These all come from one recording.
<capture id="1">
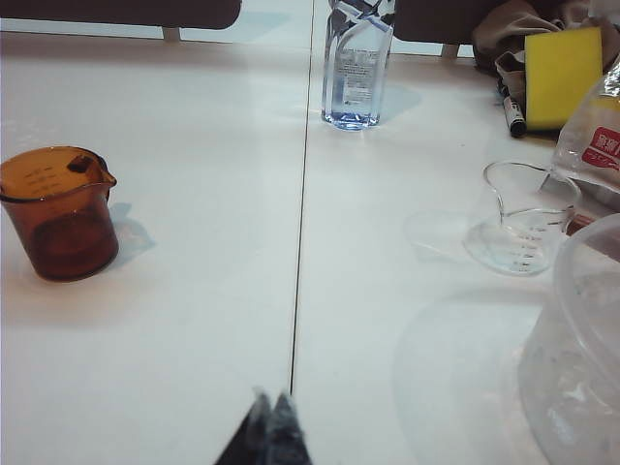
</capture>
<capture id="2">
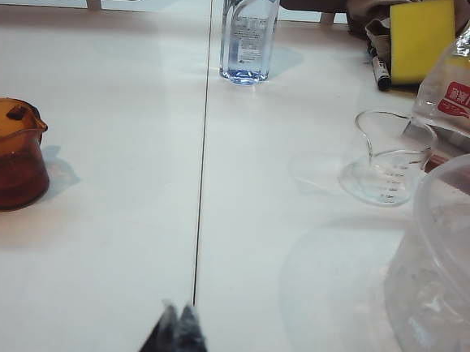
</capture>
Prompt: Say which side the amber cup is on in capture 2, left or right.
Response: Left.

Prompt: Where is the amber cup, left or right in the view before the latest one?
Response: Left.

